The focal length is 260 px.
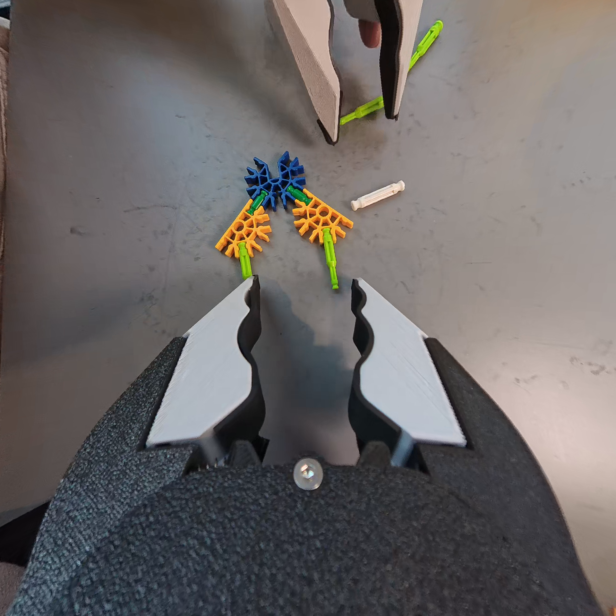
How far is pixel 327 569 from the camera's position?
0.132 ft

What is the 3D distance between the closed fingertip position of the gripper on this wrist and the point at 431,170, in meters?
0.10

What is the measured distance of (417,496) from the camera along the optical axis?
0.05 m

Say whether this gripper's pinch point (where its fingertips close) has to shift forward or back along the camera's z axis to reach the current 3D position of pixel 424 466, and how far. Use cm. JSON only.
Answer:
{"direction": "back", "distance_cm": 9.6}

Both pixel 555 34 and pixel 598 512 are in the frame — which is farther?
pixel 555 34

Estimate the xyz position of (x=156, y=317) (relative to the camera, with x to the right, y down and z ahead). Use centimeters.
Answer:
(-9.4, 0.6, 16.1)

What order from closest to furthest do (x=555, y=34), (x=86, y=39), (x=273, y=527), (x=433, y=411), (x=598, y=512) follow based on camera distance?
(x=273, y=527) < (x=433, y=411) < (x=598, y=512) < (x=555, y=34) < (x=86, y=39)

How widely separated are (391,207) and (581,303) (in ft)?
0.39

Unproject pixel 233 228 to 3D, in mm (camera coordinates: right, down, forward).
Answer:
(-46, -48, 158)

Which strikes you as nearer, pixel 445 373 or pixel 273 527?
pixel 273 527

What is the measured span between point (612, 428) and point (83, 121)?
1.231 feet

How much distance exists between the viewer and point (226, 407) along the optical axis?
0.07 m

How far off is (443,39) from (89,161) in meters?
0.25

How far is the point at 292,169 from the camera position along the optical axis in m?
0.16

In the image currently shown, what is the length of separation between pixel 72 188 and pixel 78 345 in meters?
0.11

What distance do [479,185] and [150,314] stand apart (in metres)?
0.22

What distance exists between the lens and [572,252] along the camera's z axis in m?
0.15

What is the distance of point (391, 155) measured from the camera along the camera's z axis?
0.16 metres

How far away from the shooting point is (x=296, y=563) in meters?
0.04

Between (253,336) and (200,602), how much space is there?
0.07 metres

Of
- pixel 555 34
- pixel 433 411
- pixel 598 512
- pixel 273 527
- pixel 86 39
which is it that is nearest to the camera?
pixel 273 527

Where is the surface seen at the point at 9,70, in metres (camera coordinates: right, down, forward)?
(-0.217, -0.173, 0.188)

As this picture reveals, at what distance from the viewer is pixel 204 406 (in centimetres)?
6.9

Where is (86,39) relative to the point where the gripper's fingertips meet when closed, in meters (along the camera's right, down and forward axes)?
(-0.161, -0.180, 0.034)

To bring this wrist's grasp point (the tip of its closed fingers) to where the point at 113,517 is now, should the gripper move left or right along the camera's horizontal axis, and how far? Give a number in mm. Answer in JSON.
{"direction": "left", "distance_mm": 37}

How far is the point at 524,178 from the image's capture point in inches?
6.15

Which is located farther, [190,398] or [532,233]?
[532,233]
